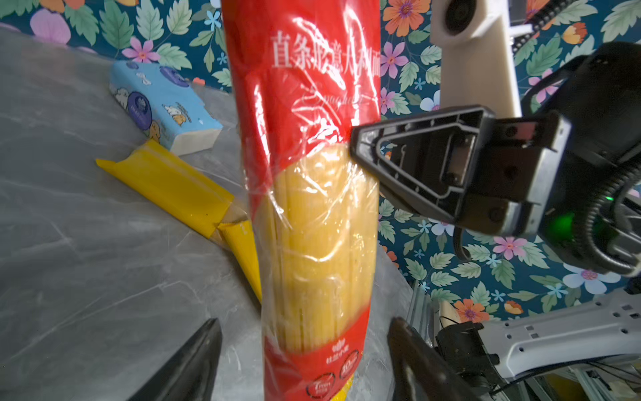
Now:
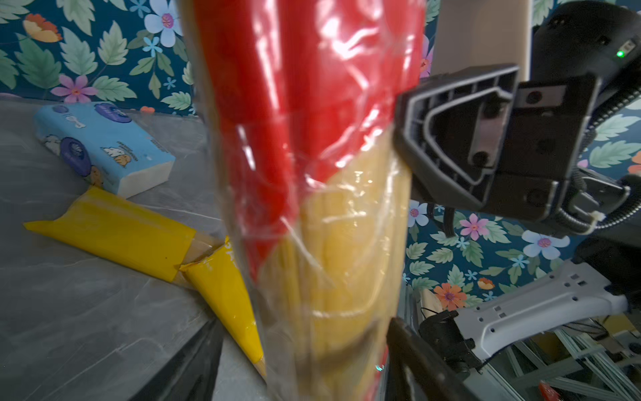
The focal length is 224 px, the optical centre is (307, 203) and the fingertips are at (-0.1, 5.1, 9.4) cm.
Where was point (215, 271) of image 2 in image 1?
[249, 235]
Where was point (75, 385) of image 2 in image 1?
[125, 306]
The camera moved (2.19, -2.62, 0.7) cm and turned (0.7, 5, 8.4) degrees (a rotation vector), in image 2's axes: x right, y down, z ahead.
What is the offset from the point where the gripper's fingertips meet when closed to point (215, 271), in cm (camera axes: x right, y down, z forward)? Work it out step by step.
Same point in image 1: (249, 235)
Lens distortion: small, but non-square pixels can throw off triangulation
Depth by eye ~ 30.4 cm
Right of the camera ~ -12.5 cm
Down from the camera ~ 8.6 cm
Offset = (right, down, depth) - fingertips = (-12.5, 8.6, 30.4) - (-0.1, 5.1, 9.4) = (-12.4, 3.5, 21.0) cm
Between the fingers? no
